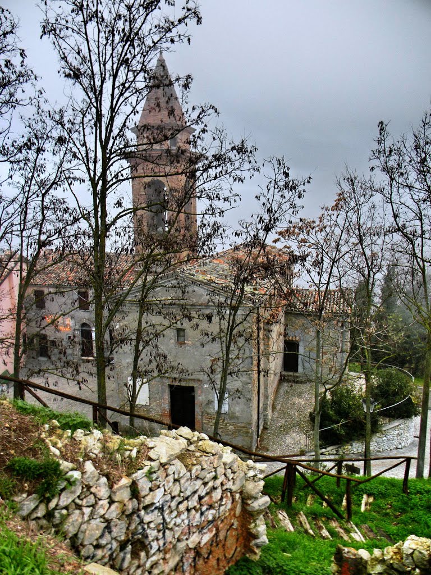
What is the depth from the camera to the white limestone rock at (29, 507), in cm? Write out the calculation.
Opposite edges: (18, 515), (38, 495)
Physical size across the view ≈ 24.9 cm
Apparent size = √((38 − 18)² + (515 − 495)²) = 28 px
Focal length ≈ 370 px
Distance from the camera = focal length × physical size / apparent size = 370 × 24.9 / 28 = 329.0 cm
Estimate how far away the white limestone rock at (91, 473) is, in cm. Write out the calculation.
Opposite edges: (90, 460), (90, 486)
Physical size across the view ≈ 26.0 cm
Apparent size = 486 − 460 = 26 px
Distance from the camera = focal length × physical size / apparent size = 370 × 26.0 / 26 = 370.0 cm
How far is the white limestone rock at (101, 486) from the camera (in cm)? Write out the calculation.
Opposite edges: (107, 479), (94, 495)
Physical size across the view ≈ 20.8 cm
Apparent size = √((107 − 94)² + (495 − 479)²) = 21 px
Distance from the camera = focal length × physical size / apparent size = 370 × 20.8 / 21 = 366.5 cm
